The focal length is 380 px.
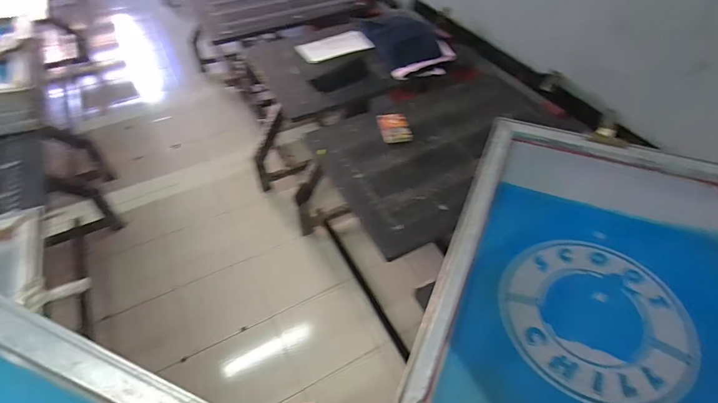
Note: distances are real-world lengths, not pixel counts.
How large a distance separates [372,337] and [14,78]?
133.6 centimetres

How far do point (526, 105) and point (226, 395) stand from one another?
141.1cm

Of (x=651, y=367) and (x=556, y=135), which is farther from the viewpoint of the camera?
(x=556, y=135)

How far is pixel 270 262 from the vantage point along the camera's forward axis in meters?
1.809

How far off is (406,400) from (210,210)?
186.1 centimetres

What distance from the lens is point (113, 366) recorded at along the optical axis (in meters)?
0.376

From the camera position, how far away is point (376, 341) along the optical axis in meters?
1.462

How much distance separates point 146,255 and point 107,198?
36.2cm

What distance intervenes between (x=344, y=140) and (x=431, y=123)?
25.5 cm

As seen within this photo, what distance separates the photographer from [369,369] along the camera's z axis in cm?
143.3

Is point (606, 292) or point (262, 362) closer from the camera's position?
point (606, 292)

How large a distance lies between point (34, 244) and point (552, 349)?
0.903 metres

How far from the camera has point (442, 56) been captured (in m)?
1.138

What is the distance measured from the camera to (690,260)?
2.062 ft

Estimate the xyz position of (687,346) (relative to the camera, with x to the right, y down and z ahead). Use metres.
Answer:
(0.495, 0.219, 0.575)

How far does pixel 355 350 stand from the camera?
1471 mm

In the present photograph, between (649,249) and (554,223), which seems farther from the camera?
(554,223)

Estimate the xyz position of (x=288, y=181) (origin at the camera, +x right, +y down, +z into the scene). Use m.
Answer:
(-0.392, -0.112, 2.104)

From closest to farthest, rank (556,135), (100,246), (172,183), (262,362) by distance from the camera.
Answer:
(556,135), (262,362), (100,246), (172,183)

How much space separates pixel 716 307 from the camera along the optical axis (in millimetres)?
598

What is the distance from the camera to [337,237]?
5.921ft

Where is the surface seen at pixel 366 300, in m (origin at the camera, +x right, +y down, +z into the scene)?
(0.031, 0.396, 1.524)

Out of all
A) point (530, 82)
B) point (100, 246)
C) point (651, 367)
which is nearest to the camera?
point (651, 367)
